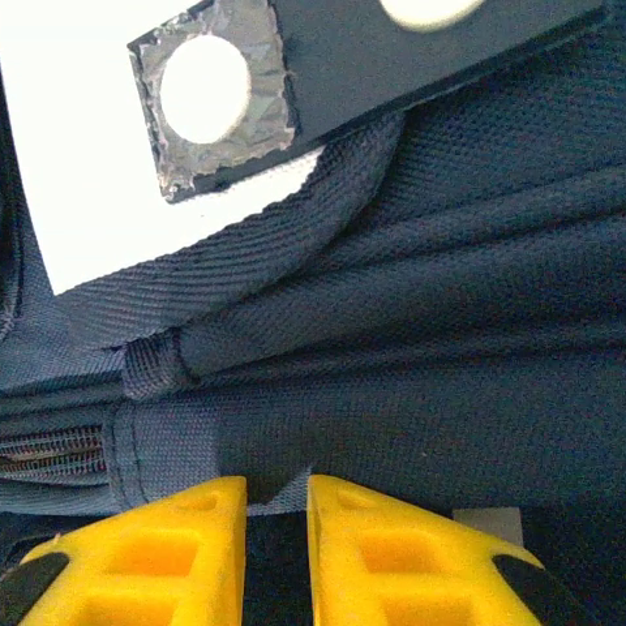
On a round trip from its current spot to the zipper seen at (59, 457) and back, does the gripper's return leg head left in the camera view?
no
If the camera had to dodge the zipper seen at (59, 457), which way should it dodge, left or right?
right
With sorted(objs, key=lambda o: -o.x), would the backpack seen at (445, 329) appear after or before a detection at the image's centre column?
before
